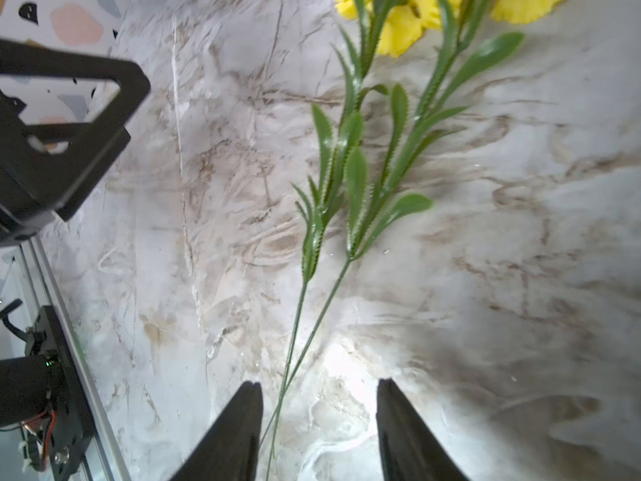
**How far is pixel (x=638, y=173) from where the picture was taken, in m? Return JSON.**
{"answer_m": 0.109}

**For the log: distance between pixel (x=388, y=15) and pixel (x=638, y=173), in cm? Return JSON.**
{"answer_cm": 13.9}

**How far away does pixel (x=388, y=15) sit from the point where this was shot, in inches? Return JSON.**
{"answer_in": 6.3}

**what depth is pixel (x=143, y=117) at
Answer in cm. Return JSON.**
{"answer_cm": 32.2}

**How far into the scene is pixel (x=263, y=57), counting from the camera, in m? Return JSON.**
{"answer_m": 0.230}

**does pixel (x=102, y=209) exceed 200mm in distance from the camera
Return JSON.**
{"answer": true}

